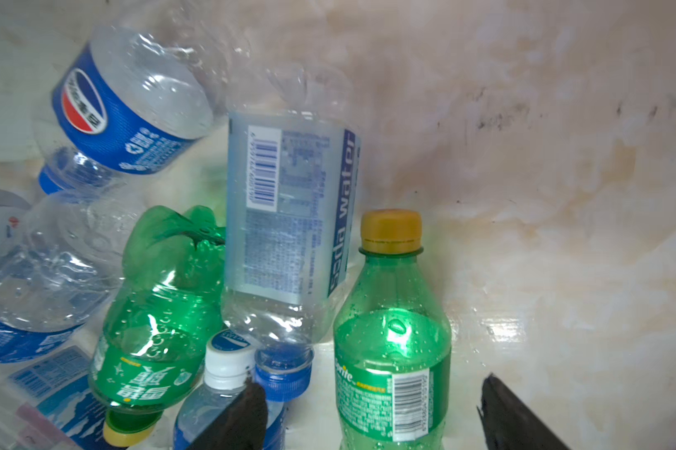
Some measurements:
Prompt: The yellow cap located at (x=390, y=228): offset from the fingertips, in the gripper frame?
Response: right: 1.0 cm, up: 3.1 cm and forward: 5.8 cm

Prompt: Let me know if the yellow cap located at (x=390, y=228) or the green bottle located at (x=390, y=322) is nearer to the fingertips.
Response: green bottle

